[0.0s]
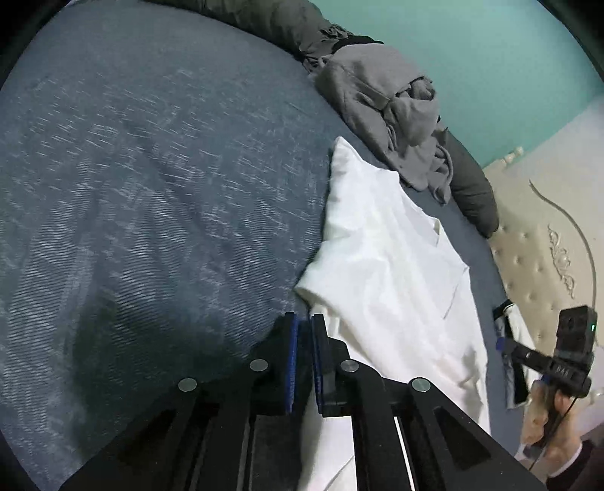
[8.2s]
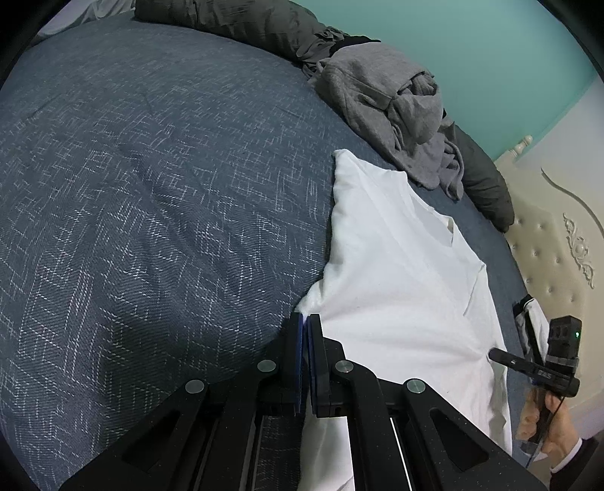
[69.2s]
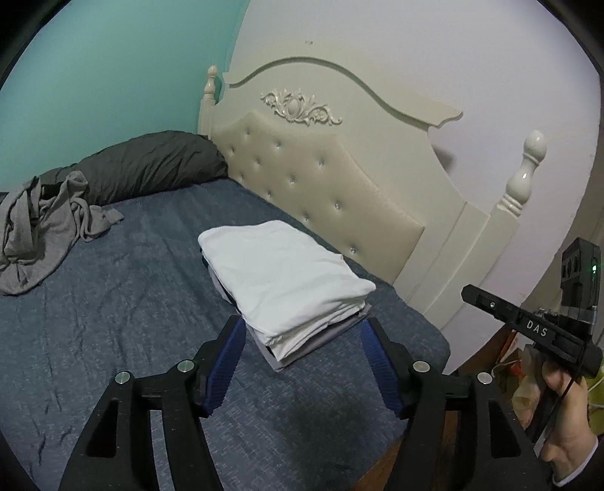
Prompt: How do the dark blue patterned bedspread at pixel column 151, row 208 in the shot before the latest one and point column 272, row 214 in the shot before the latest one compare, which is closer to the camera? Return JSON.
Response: {"value": "dark blue patterned bedspread at pixel column 151, row 208 in the shot before the latest one"}

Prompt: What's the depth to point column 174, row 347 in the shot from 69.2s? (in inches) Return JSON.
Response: {"value_in": 15.3}

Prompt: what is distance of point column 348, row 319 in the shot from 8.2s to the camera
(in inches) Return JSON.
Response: {"value_in": 5.6}

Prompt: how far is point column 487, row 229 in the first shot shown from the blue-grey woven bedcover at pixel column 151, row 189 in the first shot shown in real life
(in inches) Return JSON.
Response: {"value_in": 50.3}

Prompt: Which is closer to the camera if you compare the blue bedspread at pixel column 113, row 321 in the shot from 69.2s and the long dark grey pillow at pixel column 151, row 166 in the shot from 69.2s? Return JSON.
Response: {"value": "blue bedspread"}

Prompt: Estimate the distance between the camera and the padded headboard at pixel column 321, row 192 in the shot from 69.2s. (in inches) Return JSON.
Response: {"value_in": 27.1}

